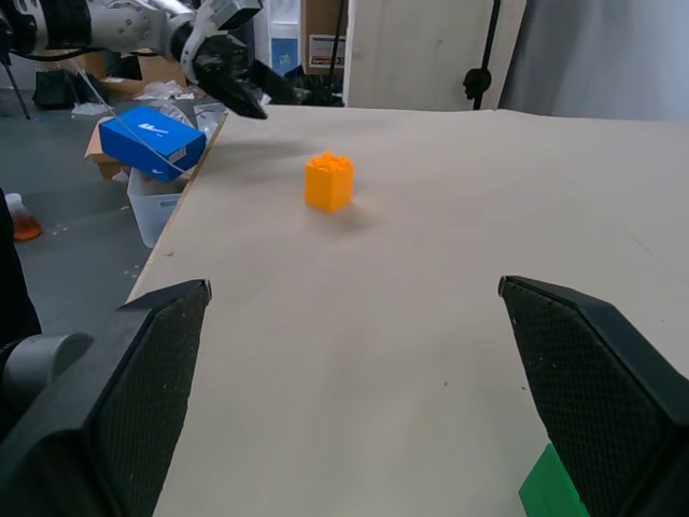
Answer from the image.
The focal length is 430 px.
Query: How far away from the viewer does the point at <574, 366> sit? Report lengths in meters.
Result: About 0.073 m
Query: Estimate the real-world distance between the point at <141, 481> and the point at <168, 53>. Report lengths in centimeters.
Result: About 48.0 cm
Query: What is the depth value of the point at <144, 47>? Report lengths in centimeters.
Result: About 45.0 cm
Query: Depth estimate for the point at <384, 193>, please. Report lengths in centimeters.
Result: About 40.4 cm
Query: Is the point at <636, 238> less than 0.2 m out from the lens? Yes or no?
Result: No
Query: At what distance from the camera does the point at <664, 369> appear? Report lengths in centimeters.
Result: About 6.2 cm
